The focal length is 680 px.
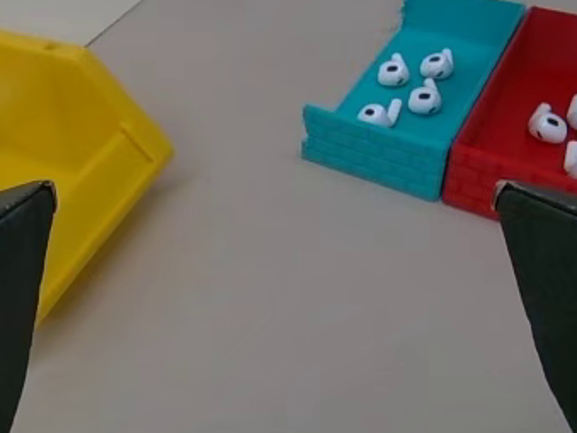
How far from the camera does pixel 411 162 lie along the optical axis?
31.8cm

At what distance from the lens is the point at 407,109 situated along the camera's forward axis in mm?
373

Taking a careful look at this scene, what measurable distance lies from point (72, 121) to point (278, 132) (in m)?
0.11

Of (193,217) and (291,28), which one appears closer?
(193,217)

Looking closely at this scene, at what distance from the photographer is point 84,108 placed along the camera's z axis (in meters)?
0.30

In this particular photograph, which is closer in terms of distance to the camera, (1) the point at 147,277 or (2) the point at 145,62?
(1) the point at 147,277

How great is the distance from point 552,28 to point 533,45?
0.044 ft

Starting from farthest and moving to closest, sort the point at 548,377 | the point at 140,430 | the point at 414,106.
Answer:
the point at 414,106 > the point at 140,430 > the point at 548,377

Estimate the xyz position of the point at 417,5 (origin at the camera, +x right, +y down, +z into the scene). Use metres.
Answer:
(0.081, -0.133, 0.426)

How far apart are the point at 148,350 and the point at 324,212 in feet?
0.35

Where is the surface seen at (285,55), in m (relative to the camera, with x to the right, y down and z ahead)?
(-0.002, -0.102, 0.423)

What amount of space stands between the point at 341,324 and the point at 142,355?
0.08 m

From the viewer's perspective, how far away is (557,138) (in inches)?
13.71

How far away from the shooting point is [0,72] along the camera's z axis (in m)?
0.31

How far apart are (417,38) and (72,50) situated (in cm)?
23.0

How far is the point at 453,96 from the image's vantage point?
38.4cm

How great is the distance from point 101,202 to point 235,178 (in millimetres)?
80

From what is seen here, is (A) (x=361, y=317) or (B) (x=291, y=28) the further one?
(B) (x=291, y=28)

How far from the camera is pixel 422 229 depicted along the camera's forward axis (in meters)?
0.31

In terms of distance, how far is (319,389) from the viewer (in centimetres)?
25.6

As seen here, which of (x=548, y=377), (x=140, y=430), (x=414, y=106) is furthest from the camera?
(x=414, y=106)

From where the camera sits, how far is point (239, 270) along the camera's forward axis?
0.30 metres

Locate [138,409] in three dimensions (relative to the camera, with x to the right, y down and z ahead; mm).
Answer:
(-56, 72, 249)
